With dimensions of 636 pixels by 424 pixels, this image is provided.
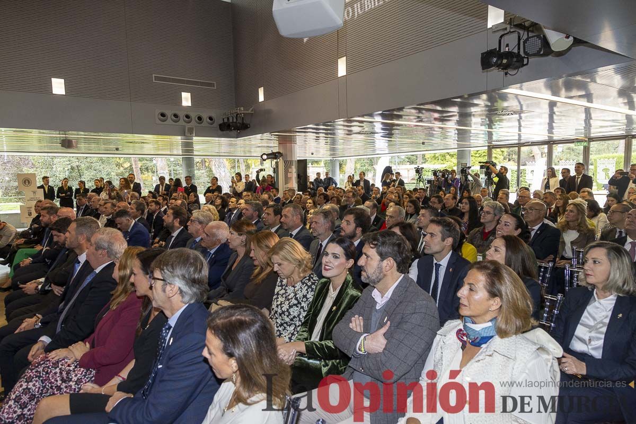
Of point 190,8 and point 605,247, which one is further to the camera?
point 190,8

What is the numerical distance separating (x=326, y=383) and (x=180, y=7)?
534 inches

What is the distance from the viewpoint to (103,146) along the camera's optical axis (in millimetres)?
14211

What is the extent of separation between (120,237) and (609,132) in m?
13.1

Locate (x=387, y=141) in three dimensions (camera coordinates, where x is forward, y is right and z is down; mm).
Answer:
(14516, 2401, -2438)

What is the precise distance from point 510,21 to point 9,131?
1125cm

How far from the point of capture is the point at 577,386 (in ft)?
7.18

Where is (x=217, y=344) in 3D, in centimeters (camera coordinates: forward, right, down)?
(154, -37, 48)

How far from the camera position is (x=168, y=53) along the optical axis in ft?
41.3

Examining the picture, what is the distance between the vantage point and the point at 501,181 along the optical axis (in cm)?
1071

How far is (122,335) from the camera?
248 cm

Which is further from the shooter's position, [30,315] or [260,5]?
[260,5]

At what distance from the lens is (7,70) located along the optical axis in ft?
33.1

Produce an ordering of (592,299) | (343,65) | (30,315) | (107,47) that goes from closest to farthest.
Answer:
(592,299), (30,315), (343,65), (107,47)

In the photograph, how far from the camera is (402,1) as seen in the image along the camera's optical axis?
7891mm

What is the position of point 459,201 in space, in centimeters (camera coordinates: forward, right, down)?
(955, 320, -25)

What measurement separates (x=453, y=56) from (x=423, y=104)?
975mm

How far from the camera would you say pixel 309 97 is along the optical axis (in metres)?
10.4

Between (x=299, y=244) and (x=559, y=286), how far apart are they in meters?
3.05

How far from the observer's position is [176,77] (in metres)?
12.6

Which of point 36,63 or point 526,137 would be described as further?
point 526,137

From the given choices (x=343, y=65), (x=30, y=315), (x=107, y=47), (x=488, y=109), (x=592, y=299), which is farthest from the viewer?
(x=107, y=47)

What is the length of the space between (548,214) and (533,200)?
7.30 ft
